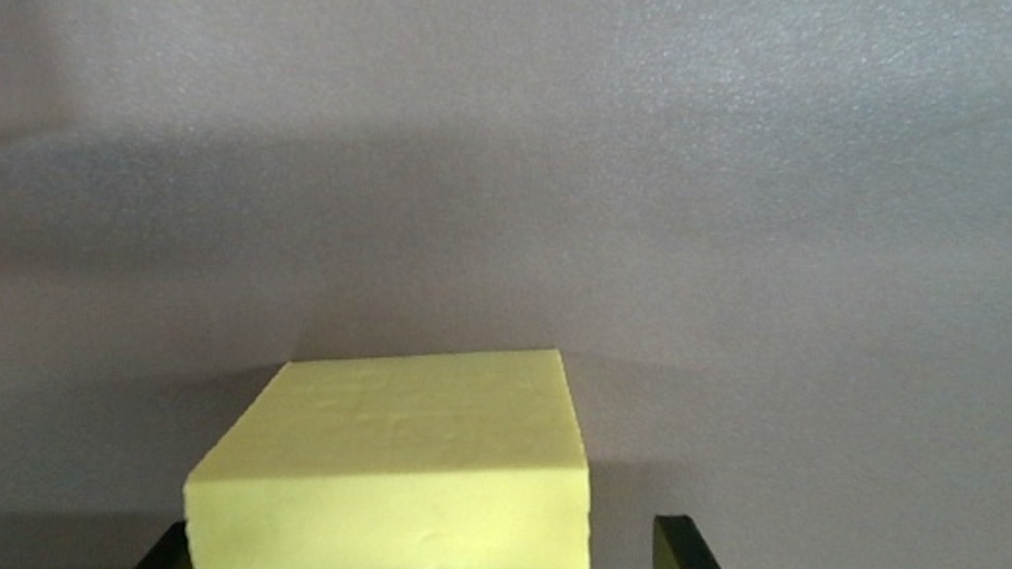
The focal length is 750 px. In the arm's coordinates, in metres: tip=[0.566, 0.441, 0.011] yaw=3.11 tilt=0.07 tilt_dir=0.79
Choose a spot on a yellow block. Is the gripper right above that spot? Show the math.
Yellow block: pixel (393, 548)
Going straight down, the gripper lands at: (434, 531)
Offset right in the picture ≈ 0.000 m
Offset up in the picture ≈ 0.025 m, ignoring height (the point only appears below the landing spot because of the viewpoint)
Picture right, in the arm's axes = (cos(yaw), sin(yaw)) = (cos(3.11), sin(3.11)) = (-1.000, 0.032)
Picture up, in the arm's axes = (-sin(yaw), cos(yaw)) = (-0.032, -1.000)
Move = offset right × picture right + offset up × picture up = 0.000 × (-1.000, 0.032) + 0.025 × (-0.032, -1.000) = (-0.001, -0.025) m
New position = tip + move = (0.566, 0.441) + (-0.001, -0.025) = (0.565, 0.416) m
Length of the move = √((-0.001)² + (-0.025)²) = 0.025 m
Lined up (within 0.02 m)? 0.025 ≥ 0.02, so no
